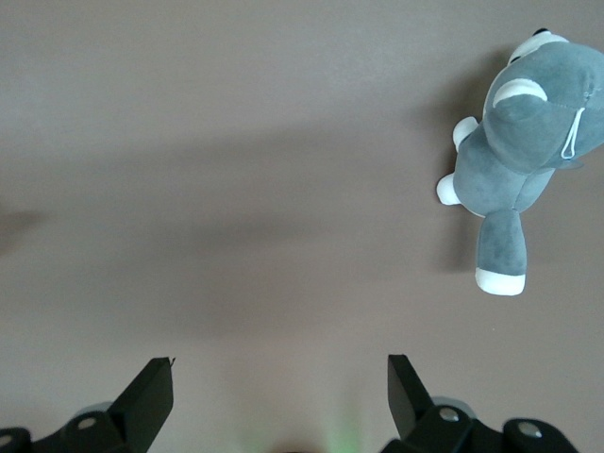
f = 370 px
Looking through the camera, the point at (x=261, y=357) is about 58.4 centimetres away.
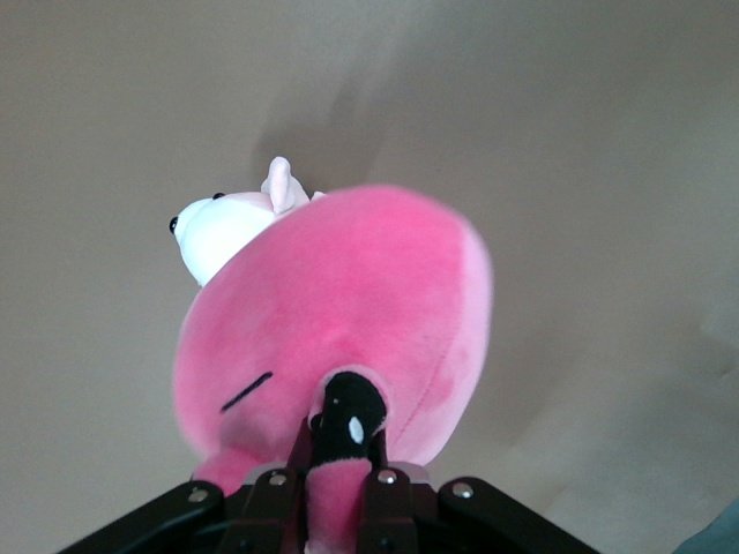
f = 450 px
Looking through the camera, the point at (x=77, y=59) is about 44.4 centimetres away.
